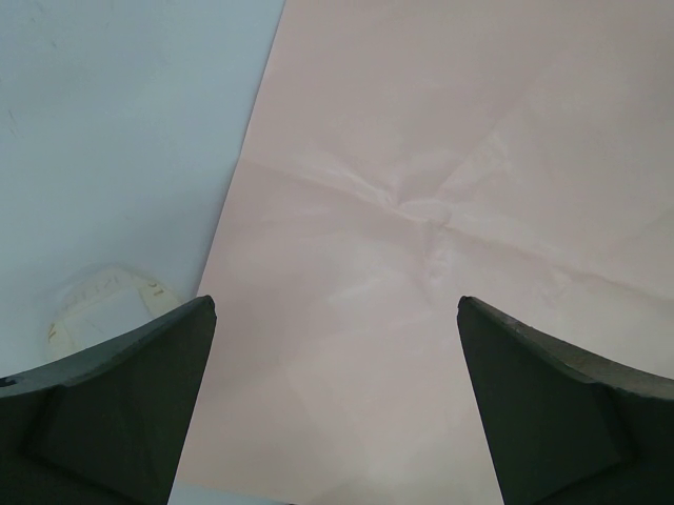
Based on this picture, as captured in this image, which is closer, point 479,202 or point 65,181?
point 65,181

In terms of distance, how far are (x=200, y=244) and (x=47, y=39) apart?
0.605ft

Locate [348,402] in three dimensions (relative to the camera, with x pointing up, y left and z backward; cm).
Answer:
(-12.3, -0.7, -35.3)

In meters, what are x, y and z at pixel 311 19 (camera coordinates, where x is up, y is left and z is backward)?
(0.191, 0.023, -0.327)

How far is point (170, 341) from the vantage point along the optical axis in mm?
111

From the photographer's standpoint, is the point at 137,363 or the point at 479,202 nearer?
the point at 137,363

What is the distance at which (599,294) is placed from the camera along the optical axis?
38.7cm

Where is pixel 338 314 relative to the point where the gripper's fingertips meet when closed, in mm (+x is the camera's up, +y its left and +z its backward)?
(-29, -1, -197)

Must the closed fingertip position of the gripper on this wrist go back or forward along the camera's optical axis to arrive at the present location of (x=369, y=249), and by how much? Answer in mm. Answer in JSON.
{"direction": "forward", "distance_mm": 198}

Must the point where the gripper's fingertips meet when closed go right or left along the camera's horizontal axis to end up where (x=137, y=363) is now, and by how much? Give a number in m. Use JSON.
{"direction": "left", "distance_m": 0.044}

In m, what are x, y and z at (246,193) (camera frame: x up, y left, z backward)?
(0.053, 0.074, -0.330)

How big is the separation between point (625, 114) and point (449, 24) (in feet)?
0.615

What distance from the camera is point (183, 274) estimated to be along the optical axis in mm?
328

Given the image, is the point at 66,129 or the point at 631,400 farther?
the point at 66,129

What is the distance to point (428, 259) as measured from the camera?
357mm

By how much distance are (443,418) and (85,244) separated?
33.1 cm

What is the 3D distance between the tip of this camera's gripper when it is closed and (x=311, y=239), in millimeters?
194

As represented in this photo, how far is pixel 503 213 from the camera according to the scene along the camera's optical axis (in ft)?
1.200

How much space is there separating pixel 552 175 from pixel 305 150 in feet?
0.732

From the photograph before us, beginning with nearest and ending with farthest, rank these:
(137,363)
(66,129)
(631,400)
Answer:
(631,400)
(137,363)
(66,129)

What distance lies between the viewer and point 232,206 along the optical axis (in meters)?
0.329

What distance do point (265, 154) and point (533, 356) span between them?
0.280 metres

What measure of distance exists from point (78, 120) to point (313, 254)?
20.4 cm

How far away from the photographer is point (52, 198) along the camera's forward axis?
30.9 centimetres

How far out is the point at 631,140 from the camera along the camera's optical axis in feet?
1.257

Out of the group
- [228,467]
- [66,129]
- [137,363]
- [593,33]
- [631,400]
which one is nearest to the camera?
[631,400]

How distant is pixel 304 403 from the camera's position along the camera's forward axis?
347 mm
